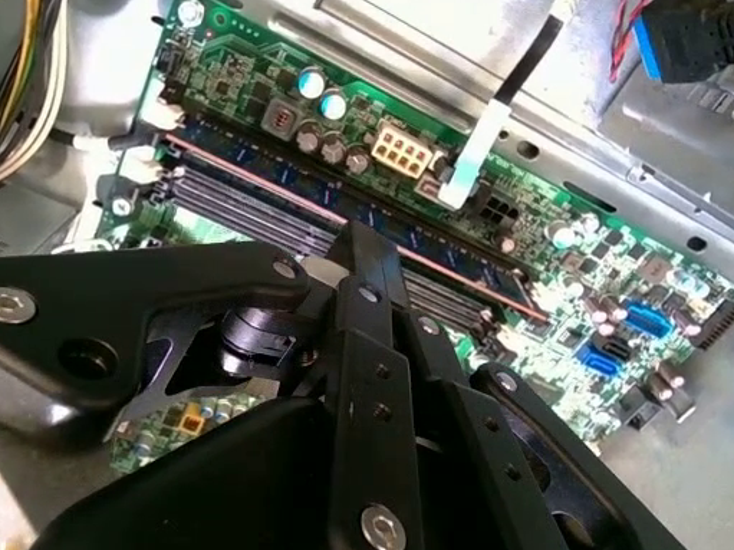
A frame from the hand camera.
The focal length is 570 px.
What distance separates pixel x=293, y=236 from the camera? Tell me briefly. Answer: Roughly 20.8 cm.
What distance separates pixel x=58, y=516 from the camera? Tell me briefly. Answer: Roughly 5.9 cm.
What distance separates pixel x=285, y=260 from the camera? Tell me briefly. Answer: Roughly 11.9 cm.
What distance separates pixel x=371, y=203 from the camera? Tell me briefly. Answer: Roughly 19.7 cm.
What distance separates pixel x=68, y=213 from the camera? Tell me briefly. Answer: Roughly 20.6 cm.
